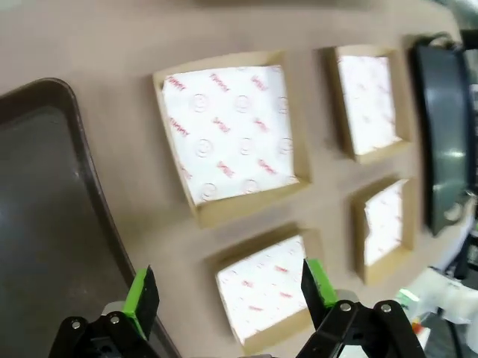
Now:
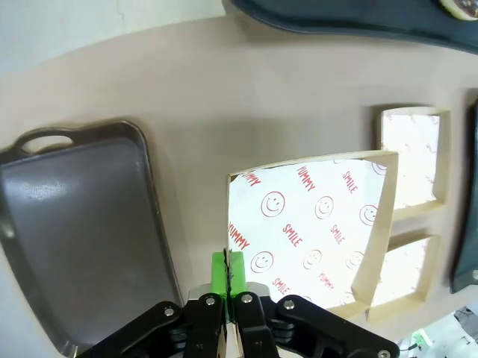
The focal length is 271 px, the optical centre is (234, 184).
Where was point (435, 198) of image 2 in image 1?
[399, 139]
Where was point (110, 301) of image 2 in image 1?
hidden
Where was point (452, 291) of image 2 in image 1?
[432, 235]
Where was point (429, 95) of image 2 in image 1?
[373, 37]
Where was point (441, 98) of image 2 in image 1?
[384, 41]
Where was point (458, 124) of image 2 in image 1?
[404, 66]
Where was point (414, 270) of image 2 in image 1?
[394, 219]
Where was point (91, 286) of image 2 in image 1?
[36, 319]
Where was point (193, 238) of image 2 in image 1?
[150, 225]
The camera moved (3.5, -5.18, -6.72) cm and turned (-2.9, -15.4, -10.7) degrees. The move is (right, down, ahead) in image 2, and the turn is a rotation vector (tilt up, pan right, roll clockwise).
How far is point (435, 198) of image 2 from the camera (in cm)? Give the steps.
Same point in image 1: (399, 139)
Lens distortion: too large to triangulate
Estimated depth ≈ 35.2 cm
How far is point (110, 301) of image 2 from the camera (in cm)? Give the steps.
Same point in image 1: hidden, so can't triangulate
Estimated depth ≈ 35.6 cm
